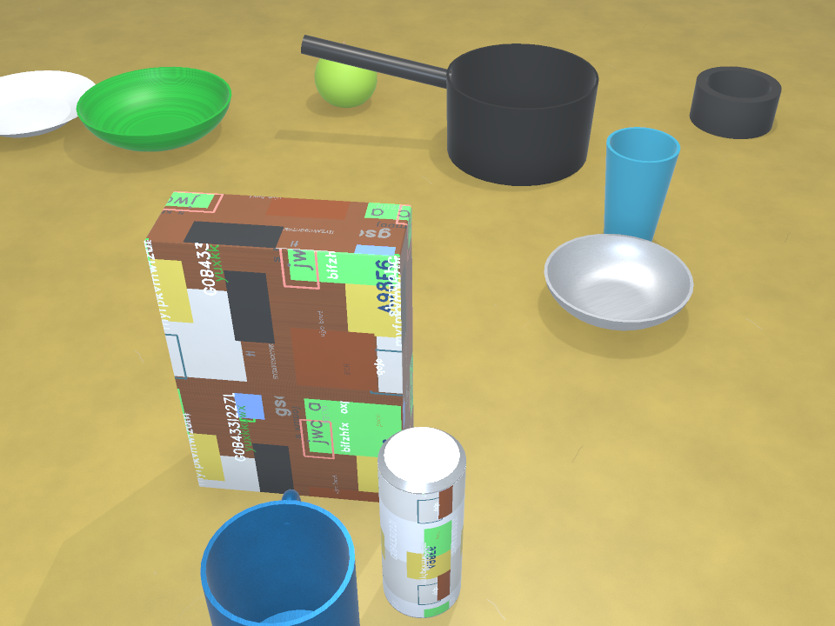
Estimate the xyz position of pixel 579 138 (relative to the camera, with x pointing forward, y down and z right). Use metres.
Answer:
(1.043, -0.193, 0.180)

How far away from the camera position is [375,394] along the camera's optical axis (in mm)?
632

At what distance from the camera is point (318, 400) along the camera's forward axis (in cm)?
64.1

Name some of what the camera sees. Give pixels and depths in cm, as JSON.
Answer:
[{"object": "can", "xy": [422, 520], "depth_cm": 55.8}, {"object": "box", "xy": [287, 336], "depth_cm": 60.8}]

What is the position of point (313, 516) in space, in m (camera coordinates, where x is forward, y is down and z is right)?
(0.561, 0.121, -0.062)

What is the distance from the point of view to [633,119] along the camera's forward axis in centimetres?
117.2

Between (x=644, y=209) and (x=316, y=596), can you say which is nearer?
(x=316, y=596)

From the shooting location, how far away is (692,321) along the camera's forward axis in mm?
866

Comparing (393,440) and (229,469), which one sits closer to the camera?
(393,440)

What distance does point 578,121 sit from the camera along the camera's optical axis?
1024 millimetres

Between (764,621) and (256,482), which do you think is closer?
(764,621)

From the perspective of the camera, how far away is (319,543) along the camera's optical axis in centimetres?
57.6

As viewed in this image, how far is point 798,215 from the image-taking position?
3.291 ft

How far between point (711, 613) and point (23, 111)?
997mm

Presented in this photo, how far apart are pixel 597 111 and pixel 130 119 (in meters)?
0.583

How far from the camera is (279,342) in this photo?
2.009ft

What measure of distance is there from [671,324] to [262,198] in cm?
42.7

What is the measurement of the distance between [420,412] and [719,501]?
24.2 cm
